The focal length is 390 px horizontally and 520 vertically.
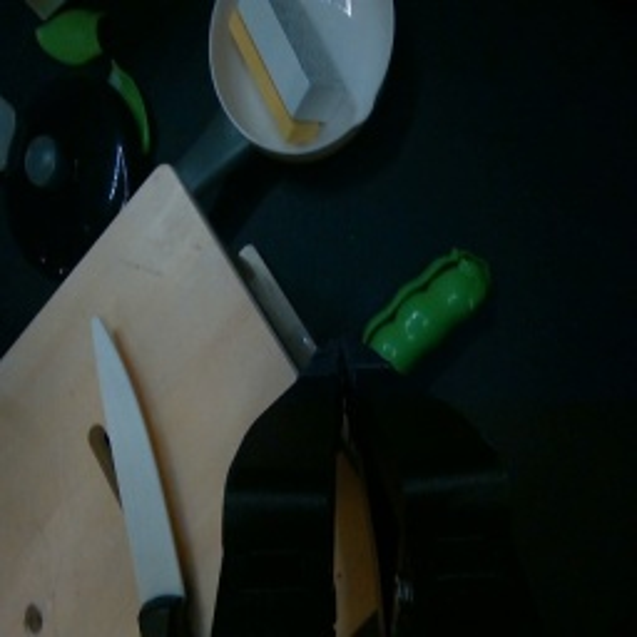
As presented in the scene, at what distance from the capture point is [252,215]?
0.25 metres

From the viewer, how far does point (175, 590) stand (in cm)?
13.2

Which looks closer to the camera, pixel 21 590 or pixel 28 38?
pixel 21 590

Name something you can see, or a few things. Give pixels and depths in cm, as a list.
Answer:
- knife (138, 486): 13.7 cm
- green vegetable (429, 307): 20.2 cm
- white bowl (352, 63): 23.7 cm

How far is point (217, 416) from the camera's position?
138mm

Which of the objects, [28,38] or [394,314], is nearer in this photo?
[394,314]

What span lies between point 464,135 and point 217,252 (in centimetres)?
16.7

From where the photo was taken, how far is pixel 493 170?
22.8 centimetres

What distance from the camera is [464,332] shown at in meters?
0.22

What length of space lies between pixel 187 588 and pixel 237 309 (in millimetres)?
75

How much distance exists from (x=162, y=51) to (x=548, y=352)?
0.29 m

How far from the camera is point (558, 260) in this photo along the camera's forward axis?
21.8 cm

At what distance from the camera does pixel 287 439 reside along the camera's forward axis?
0.09m

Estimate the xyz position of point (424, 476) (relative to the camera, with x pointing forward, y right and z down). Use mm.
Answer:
(73, 20, 21)

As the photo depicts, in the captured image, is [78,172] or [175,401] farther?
[78,172]

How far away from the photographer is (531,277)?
0.720 ft

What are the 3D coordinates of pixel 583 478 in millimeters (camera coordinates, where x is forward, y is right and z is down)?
(208, 141, 61)

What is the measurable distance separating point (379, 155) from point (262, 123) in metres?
0.07
